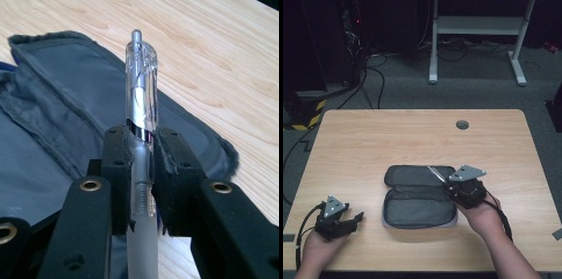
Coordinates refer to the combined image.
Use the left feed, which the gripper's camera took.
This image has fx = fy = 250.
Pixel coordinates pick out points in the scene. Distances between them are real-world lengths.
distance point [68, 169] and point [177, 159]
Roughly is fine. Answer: The distance is about 13 centimeters.
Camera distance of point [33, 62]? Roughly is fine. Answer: Its depth is about 21 centimeters.
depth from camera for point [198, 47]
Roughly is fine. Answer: Roughly 31 centimeters from the viewpoint.
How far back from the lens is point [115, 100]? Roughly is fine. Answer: Around 21 centimeters.
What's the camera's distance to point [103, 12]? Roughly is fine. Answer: It's roughly 32 centimeters from the lens.
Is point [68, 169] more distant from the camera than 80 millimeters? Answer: yes
